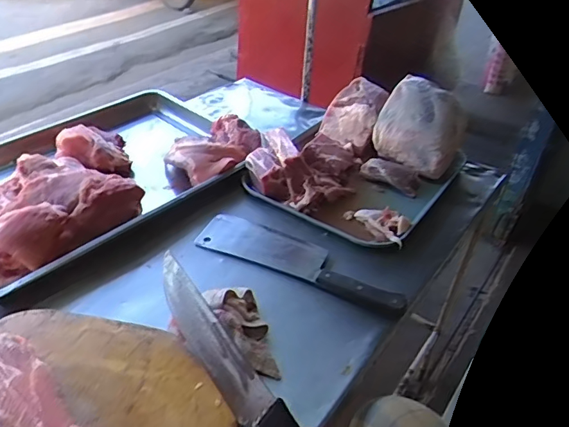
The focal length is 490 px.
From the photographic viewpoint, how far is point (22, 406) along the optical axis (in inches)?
16.45

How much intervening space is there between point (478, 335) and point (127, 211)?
125.6 cm

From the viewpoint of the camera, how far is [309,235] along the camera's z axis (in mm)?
841

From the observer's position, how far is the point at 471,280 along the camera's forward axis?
189.4 centimetres

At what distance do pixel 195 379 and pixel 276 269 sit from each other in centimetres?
29.2

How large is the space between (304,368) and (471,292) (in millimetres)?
1390

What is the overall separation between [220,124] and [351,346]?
0.565 m

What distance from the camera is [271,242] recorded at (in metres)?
0.825

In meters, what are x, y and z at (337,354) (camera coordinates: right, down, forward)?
(0.074, 0.195, 0.675)

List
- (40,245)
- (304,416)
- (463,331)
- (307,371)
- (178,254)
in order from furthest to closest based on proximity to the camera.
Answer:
(463,331), (178,254), (40,245), (307,371), (304,416)

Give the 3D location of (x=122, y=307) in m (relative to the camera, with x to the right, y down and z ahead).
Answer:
(-0.237, 0.137, 0.711)

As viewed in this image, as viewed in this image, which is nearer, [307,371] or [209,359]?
[209,359]

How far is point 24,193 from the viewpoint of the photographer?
77.8 centimetres

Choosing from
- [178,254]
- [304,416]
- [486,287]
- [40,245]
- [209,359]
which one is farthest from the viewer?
[486,287]

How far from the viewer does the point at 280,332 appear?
690 mm

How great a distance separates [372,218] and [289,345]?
0.309 meters

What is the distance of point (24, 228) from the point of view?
70.8 centimetres

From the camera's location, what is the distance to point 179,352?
1.776ft

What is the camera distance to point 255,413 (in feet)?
1.563

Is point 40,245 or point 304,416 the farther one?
point 40,245

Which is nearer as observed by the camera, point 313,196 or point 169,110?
point 313,196

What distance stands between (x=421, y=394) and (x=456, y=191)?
2.620ft

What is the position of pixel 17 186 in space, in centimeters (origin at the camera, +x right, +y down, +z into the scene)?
(-45.7, -4.7, 83.2)
